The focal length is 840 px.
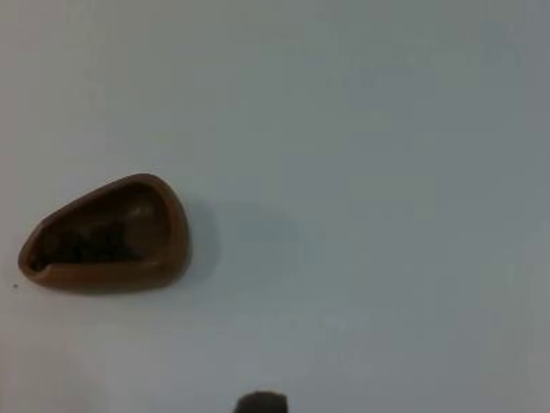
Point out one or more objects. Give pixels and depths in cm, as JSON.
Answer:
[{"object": "cup", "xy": [106, 238], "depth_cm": 49.9}]

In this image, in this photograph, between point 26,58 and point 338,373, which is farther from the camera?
point 26,58

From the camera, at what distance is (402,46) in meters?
0.607

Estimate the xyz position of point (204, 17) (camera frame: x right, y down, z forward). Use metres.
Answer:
(-0.054, -0.145, 0.649)

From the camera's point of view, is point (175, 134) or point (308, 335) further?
point (175, 134)

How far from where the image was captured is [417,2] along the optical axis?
2.099 ft

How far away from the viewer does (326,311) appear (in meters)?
0.461

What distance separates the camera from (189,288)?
48.0cm

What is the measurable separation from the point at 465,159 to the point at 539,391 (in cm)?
16.7

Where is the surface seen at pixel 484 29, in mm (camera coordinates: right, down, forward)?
(154, -130, 612)

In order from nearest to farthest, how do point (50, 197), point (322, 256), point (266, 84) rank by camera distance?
point (322, 256)
point (50, 197)
point (266, 84)

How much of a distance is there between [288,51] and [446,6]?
128 mm

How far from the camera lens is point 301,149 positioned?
1.791 feet

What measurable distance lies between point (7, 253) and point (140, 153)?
4.15 inches

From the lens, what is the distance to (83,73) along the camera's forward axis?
0.614 m

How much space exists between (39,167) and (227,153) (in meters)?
0.122

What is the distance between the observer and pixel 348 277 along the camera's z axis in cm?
47.5

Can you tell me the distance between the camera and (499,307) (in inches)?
17.81
